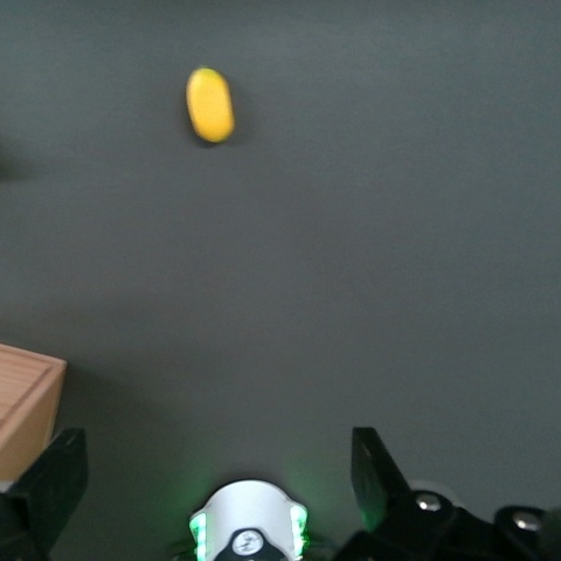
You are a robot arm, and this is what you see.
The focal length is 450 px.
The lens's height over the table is 0.598 m.
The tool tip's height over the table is 0.464 m.
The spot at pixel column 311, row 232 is 0.000 m above the table.
